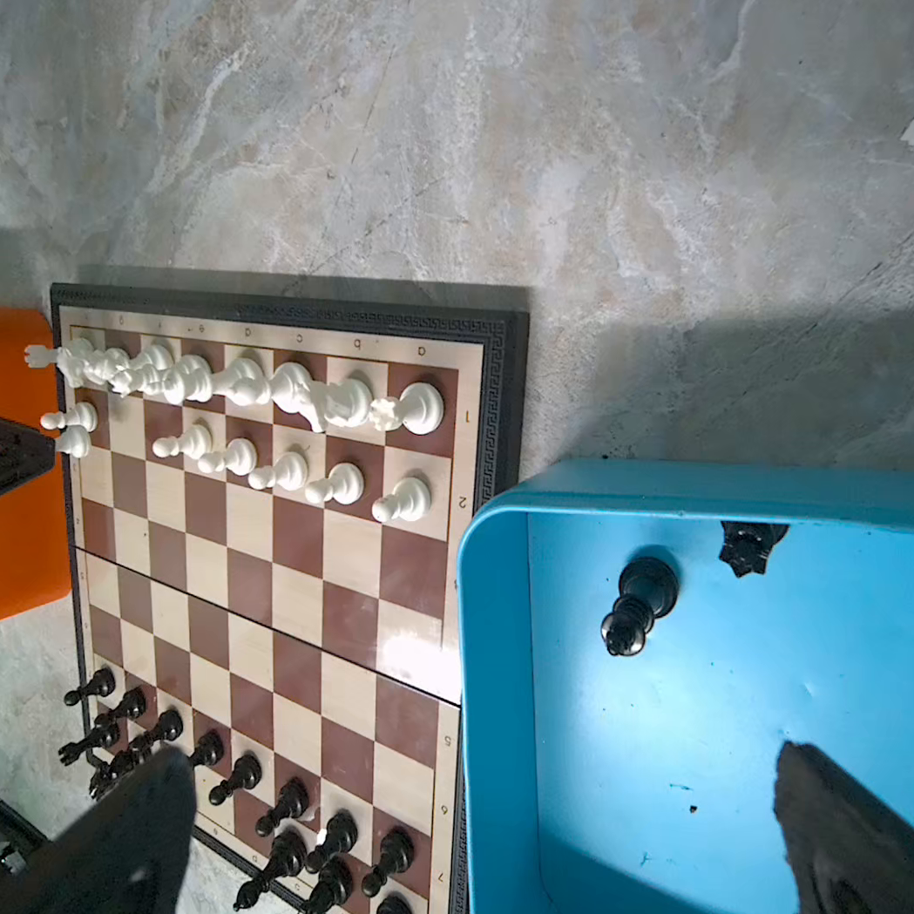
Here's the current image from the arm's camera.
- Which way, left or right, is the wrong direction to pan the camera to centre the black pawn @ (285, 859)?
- Right
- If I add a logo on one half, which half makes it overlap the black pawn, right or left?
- Left
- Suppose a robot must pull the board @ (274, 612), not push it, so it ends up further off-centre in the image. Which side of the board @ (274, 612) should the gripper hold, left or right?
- Left
